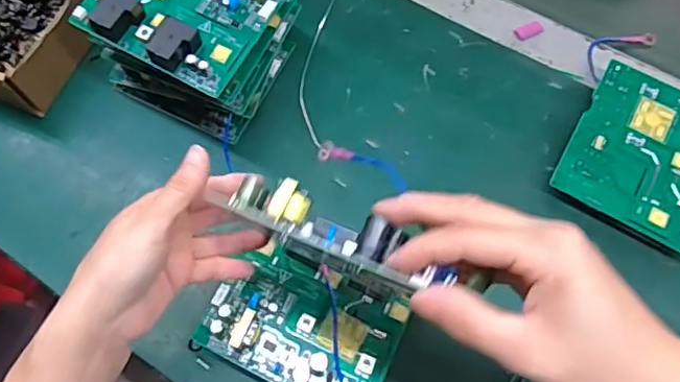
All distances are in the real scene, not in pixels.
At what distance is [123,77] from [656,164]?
443 millimetres

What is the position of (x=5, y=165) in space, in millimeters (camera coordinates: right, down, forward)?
(-287, -22, 501)

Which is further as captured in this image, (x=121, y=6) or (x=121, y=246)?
(x=121, y=6)

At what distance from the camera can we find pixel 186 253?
1.174 feet

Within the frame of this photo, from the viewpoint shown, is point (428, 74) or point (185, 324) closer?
point (185, 324)

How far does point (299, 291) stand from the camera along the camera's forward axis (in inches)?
17.47

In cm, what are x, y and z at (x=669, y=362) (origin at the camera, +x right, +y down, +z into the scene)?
(11.6, 6.0, 22.6)

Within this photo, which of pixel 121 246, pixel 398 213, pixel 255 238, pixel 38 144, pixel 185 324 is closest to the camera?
pixel 398 213

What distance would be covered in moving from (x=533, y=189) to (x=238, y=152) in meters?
0.244

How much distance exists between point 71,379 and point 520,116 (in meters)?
0.400

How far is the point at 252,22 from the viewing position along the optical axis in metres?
0.442

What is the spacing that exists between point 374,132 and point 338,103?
0.135 feet

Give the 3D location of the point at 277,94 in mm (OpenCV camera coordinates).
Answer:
(-57, -87, 528)

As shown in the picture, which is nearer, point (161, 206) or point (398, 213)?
point (398, 213)

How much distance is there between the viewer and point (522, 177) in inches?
19.68

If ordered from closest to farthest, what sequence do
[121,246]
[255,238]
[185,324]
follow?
1. [121,246]
2. [255,238]
3. [185,324]

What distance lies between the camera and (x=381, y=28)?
1.813ft

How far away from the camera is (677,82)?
529mm

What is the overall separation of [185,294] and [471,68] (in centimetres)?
31.4

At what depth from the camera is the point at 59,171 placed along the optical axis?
19.86 inches

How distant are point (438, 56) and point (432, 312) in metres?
0.347

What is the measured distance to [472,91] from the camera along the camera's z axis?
53.5 centimetres

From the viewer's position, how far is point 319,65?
0.542 metres
